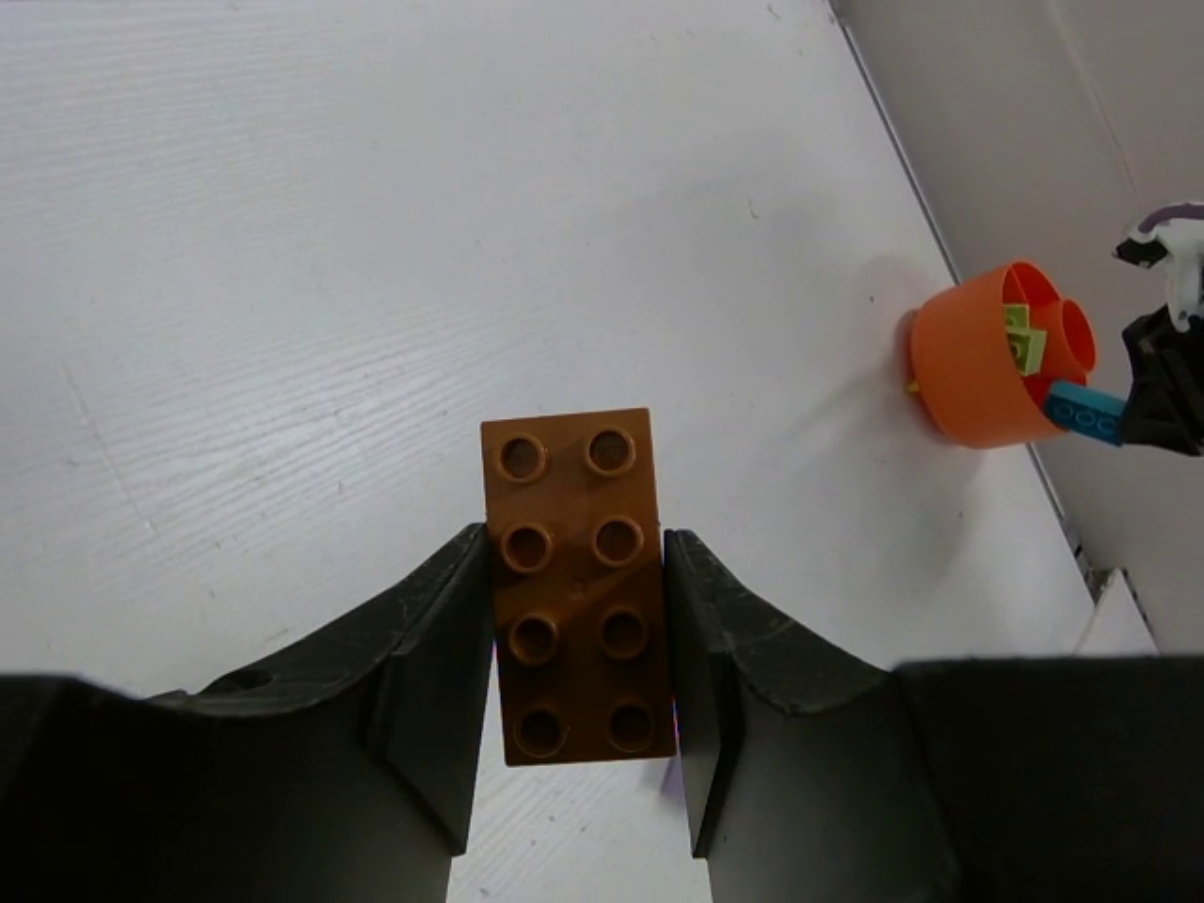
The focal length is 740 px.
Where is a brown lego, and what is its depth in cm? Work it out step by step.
Location: (570, 582)
Endpoints: (564, 414), (591, 761)
Apparent size = √((591 - 564)² + (761 - 414)²) = 348 px
Physical size ≈ 6.6 cm
Depth = focal length · physical size / apparent size = 740 · 6.6 / 348 = 14.0 cm
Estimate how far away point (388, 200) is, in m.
0.371
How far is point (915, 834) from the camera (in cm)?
3.8
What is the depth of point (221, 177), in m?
0.323
